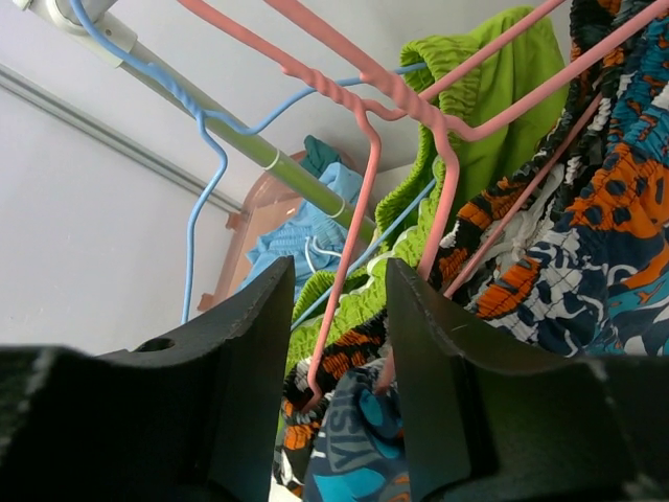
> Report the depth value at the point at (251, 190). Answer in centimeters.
roughly 78.2 centimeters
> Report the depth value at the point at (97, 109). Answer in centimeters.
roughly 65.8 centimeters
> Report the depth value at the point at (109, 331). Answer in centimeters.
roughly 81.1 centimeters
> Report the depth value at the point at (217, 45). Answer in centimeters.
roughly 50.4 centimeters
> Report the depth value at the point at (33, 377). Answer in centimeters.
roughly 3.3 centimeters
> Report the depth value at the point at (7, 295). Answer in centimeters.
roughly 69.6 centimeters
